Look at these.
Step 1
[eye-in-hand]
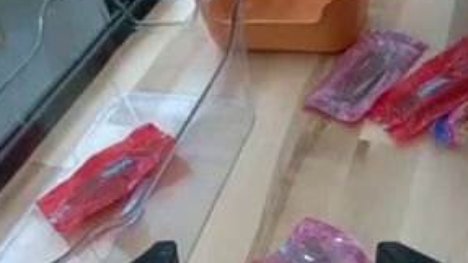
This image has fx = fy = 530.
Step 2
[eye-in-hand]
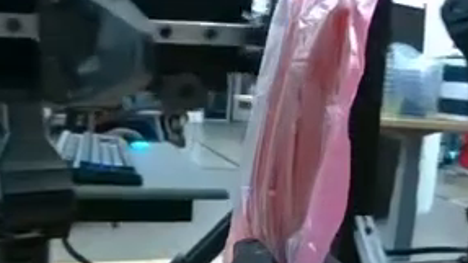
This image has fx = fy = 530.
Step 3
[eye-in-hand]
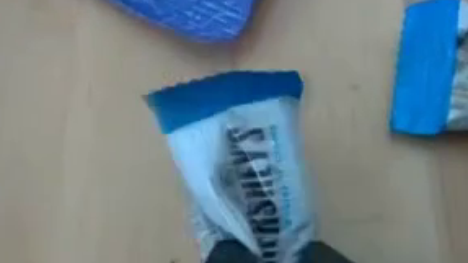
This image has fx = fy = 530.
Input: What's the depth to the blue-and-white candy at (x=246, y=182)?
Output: 10.6 cm
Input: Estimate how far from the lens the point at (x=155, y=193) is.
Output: 12.3 cm
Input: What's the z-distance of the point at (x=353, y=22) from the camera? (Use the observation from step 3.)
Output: 13.6 cm
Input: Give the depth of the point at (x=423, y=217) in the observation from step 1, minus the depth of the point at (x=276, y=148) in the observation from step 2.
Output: 22.5 cm
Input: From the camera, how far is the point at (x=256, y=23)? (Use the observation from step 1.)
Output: 46.3 cm
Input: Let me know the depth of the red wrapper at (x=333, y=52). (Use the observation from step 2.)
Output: 8.9 cm
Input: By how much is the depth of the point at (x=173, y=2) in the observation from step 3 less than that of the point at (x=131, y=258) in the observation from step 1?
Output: 21.5 cm
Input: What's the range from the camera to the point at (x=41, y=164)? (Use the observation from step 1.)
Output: 44.5 cm
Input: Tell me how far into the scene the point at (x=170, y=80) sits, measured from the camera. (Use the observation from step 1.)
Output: 49.2 cm
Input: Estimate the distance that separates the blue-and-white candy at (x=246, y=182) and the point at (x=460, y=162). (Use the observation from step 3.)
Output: 5.1 cm
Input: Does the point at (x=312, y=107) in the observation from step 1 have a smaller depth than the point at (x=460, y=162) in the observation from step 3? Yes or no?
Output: no
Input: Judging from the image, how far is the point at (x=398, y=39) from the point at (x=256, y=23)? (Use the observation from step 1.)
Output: 12.1 cm
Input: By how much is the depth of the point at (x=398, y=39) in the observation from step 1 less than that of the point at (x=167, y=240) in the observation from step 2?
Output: 44.1 cm
